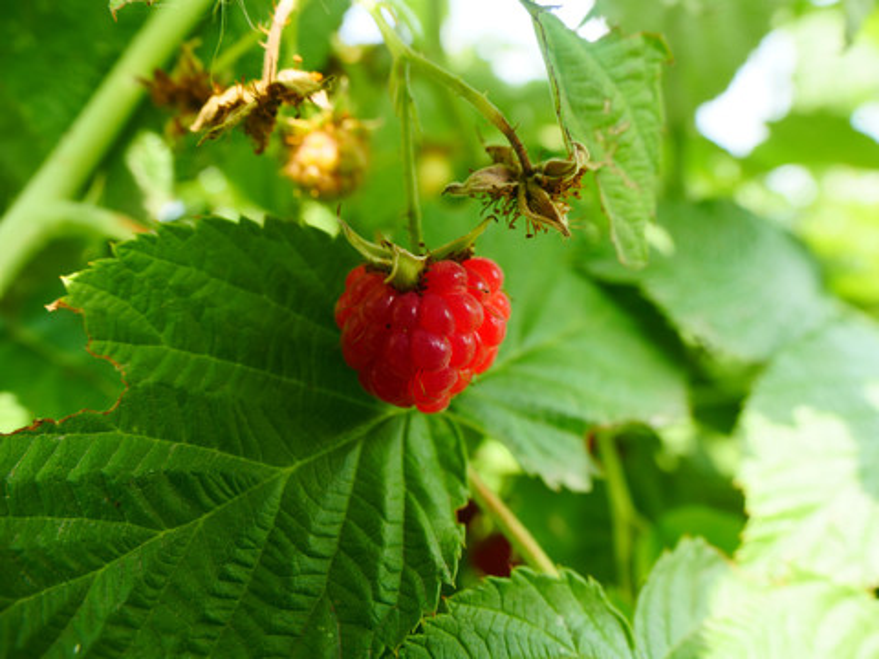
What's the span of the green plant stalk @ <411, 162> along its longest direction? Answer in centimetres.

1.9 cm

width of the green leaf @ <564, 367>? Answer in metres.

0.036 m

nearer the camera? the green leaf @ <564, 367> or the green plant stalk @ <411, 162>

the green plant stalk

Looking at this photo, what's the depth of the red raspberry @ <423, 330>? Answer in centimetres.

11.3 cm

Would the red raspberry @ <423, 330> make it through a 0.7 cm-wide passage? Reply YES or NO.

NO

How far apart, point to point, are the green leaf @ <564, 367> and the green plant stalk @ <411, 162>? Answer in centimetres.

5.3 cm

